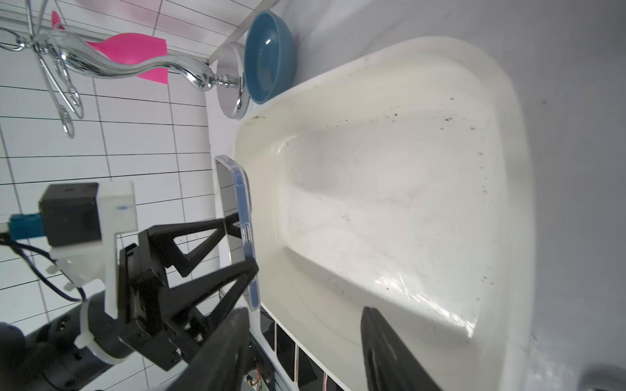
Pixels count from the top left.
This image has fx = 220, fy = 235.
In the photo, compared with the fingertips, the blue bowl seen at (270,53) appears higher.
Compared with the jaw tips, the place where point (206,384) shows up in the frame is lower.
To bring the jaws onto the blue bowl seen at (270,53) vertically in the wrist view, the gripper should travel 4.8 in up.
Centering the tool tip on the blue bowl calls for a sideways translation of 2.4 in left.
